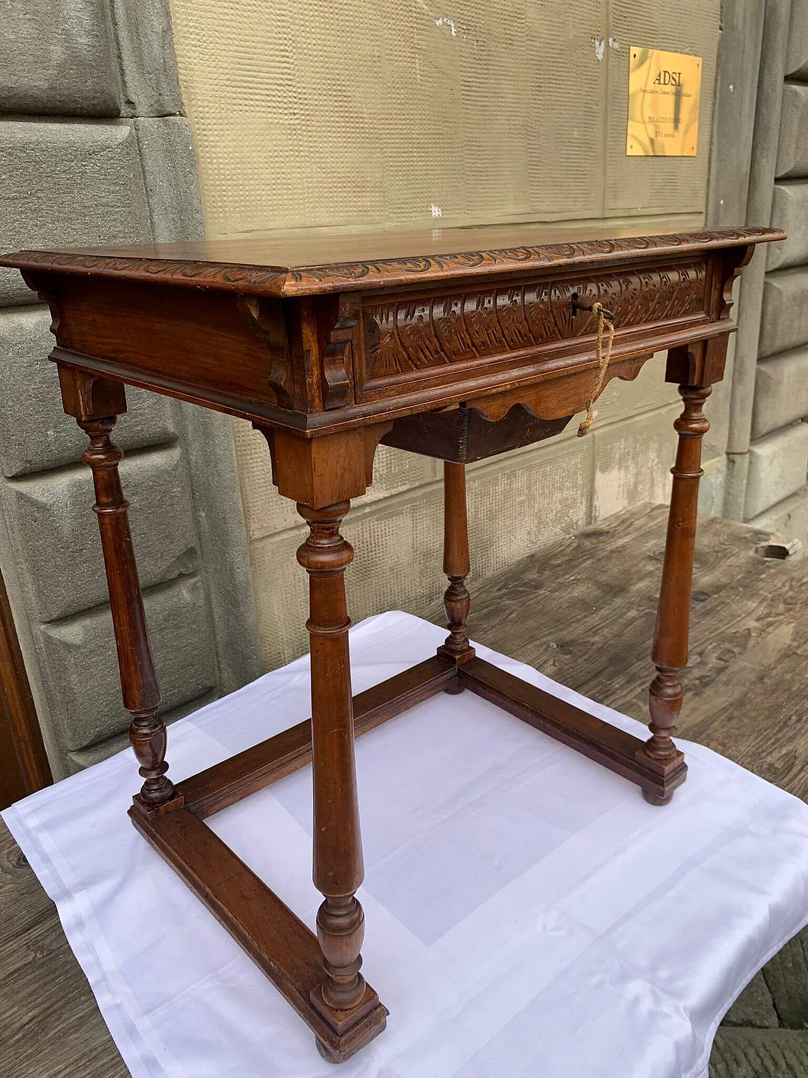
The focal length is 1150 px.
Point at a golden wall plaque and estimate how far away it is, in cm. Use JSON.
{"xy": [663, 103], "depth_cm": 258.2}
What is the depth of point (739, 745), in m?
1.77
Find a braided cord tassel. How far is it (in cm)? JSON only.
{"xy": [600, 367], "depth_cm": 128.5}
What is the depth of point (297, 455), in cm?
105.5
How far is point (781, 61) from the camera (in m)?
2.89
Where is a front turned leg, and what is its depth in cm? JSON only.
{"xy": [336, 777], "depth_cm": 116.6}
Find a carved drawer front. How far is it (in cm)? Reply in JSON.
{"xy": [516, 318], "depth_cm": 118.5}
